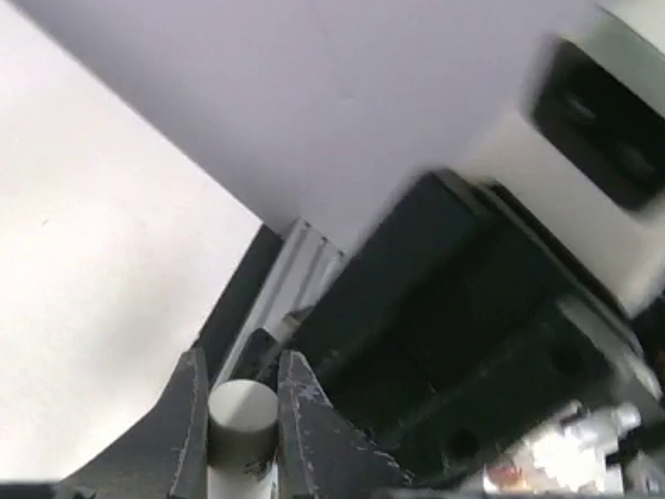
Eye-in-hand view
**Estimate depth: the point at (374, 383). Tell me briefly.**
181 millimeters from the camera.

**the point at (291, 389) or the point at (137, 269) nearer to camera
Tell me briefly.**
The point at (291, 389) is closer.

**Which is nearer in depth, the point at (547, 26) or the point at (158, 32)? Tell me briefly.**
Looks like the point at (547, 26).

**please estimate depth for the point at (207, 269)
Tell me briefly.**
The camera is 703 millimeters from the point at (207, 269).

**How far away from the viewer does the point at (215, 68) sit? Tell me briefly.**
773 millimeters from the camera.

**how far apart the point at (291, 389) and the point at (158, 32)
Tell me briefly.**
About 734 millimeters apart.

